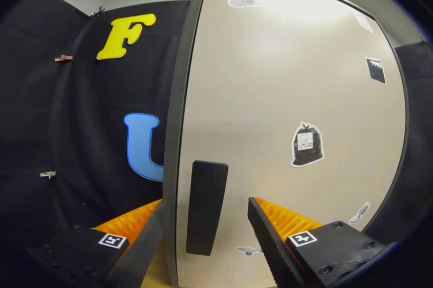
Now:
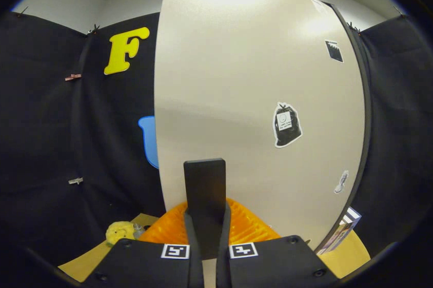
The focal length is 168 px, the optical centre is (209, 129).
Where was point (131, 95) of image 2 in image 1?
[120, 85]
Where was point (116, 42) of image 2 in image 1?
[117, 26]
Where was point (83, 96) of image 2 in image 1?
[70, 80]
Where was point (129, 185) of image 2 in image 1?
[103, 187]
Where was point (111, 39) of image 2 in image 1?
[113, 22]
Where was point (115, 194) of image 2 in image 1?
[88, 194]
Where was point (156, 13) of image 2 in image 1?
[167, 3]
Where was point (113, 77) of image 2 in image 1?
[105, 63]
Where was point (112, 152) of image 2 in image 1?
[89, 148]
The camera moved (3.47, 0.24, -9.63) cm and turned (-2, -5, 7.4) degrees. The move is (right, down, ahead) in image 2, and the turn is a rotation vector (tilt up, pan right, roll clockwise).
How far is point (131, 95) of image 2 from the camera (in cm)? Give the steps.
Match in image 1: (120, 85)
Lens distortion: too large to triangulate
Depth ≈ 75.1 cm
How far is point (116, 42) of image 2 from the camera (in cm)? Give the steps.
Match in image 1: (117, 26)
Lens distortion: too large to triangulate
Depth ≈ 73.0 cm
